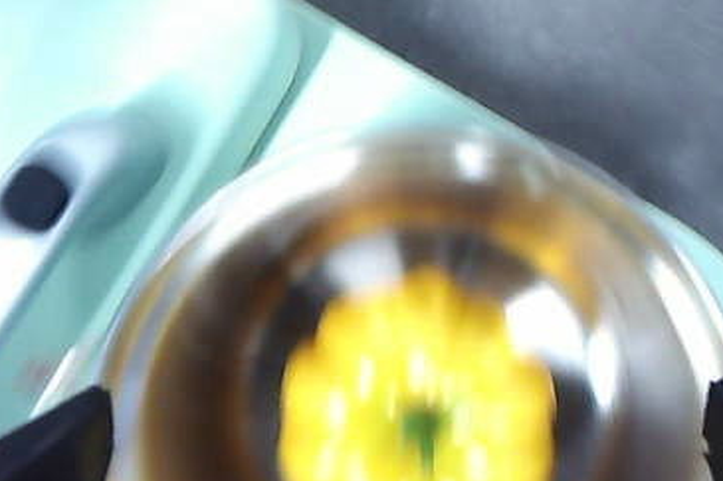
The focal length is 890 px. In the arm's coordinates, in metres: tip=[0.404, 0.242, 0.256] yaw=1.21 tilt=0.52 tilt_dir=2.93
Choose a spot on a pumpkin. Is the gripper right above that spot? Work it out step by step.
Pumpkin: at (416, 424)
Spot straight below the gripper: (444, 372)
Gap right in the picture ≈ -0.008 m
Gap up in the picture ≈ -0.014 m
Picture right, in the arm's axes = (cos(yaw), sin(yaw)) = (cos(1.21), sin(1.21)) = (0.353, 0.936)
Picture up, in the arm's axes = (-sin(yaw), cos(yaw)) = (-0.936, 0.353)
Move = gap right * picture right + gap up * picture up = -0.008 * (0.353, 0.936) + (-0.014) * (-0.936, 0.353) = (0.010, -0.012) m
New position = tip + move = (0.404, 0.242) + (0.010, -0.012) = (0.414, 0.230) m
Length of the move = sqrt(0.010^2 + (-0.012)^2) = 0.016 m
Lined up (within 0.02 m)? 0.016 < 0.02, so yes
